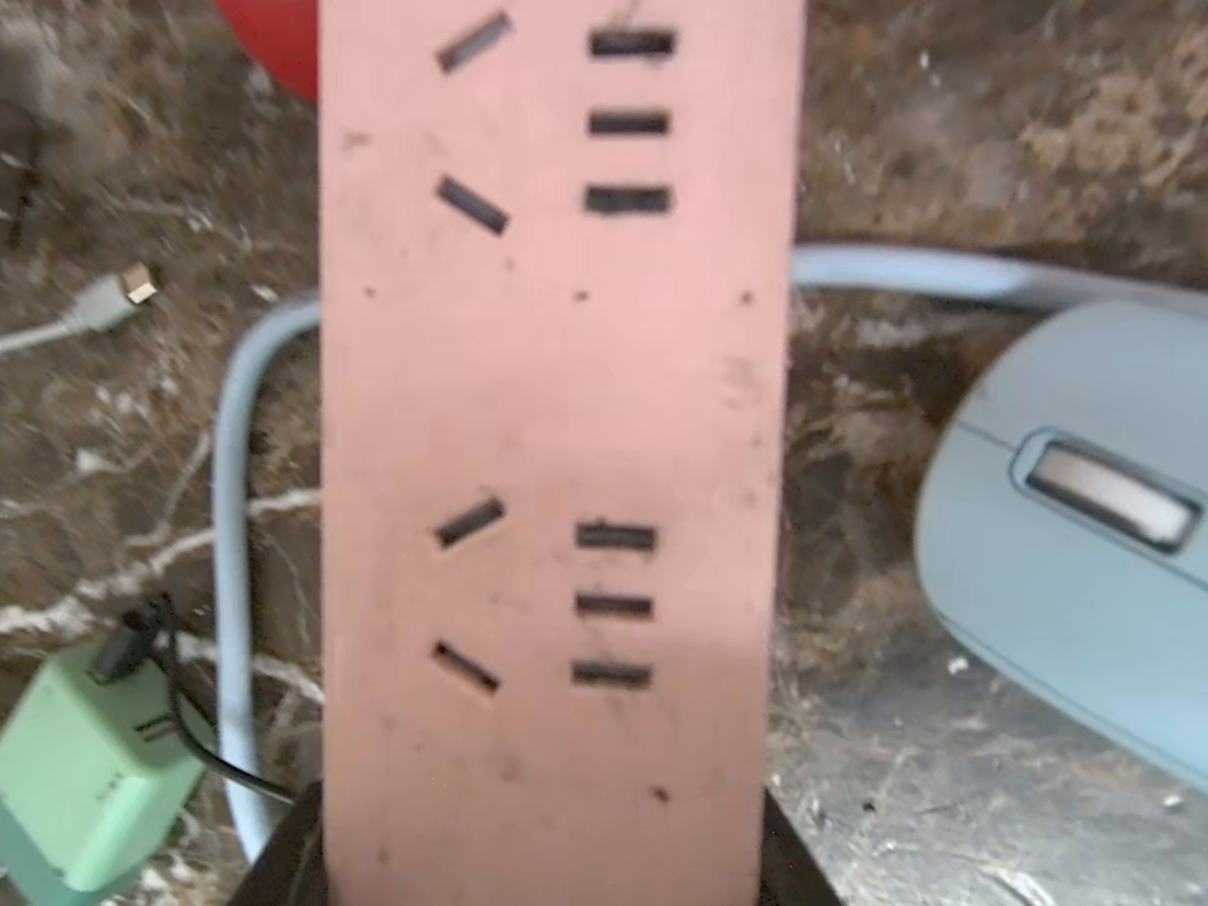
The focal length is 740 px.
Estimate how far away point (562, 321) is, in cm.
6.7
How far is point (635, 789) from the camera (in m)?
0.071
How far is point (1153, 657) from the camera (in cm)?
10.0
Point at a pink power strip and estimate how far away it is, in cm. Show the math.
Location: (565, 318)
Edges: (321, 404), (783, 404)
Span in pixels = 783 − 321 = 462 px
Physical span ≈ 4.3 cm
Distance = focal length × physical span / span in pixels = 740 × 4.3 / 462 = 6.9 cm
